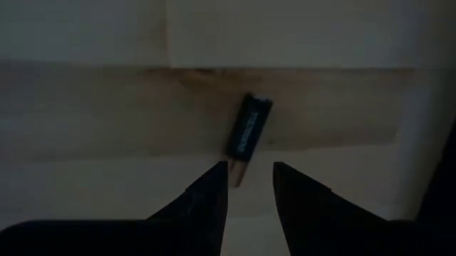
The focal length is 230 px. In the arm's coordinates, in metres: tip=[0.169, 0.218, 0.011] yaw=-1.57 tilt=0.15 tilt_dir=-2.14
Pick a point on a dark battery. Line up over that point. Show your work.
Dark battery: pixel (249, 135)
Where the gripper would land: (247, 153)
Offset right in the picture ≈ 0.000 m
Offset up in the picture ≈ 0.010 m
Picture right, in the arm's axes = (cos(yaw), sin(yaw)) = (cos(-1.57), sin(-1.57)) = (0.001, -1.000)
Picture up, in the arm's axes = (-sin(yaw), cos(yaw)) = (1.000, 0.001)
Move = offset right × picture right + offset up × picture up = 0.000 × (0.001, -1.000) + 0.010 × (1.000, 0.001) = (0.010, 0.000) m
New position = tip + move = (0.169, 0.218) + (0.010, 0.000) = (0.179, 0.218) m
Length of the move = √(0.010² + 0.000²) = 0.010 m
Lined up before the move (within 0.02 m)? 0.010 < 0.02, so yes
